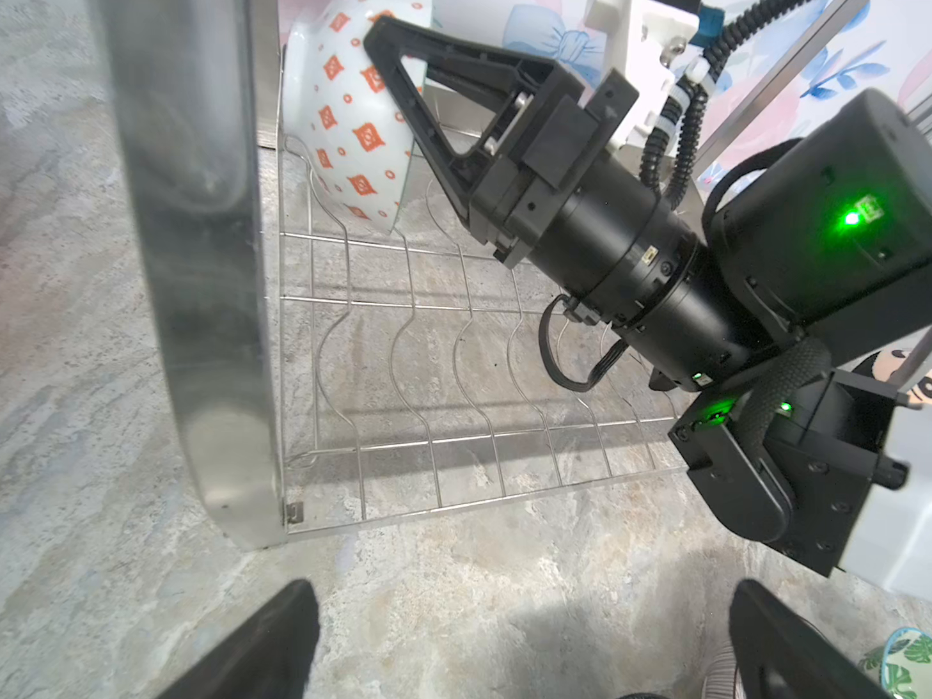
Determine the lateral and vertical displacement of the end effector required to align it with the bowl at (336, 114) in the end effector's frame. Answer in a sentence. You point straight at the bowl after moving 8.2 cm to the left and 9.2 cm up.
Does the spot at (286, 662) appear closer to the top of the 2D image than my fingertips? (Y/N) N.
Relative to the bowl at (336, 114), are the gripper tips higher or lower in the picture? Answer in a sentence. The gripper tips are lower in the picture.
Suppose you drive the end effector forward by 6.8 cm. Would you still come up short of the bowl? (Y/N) Y.
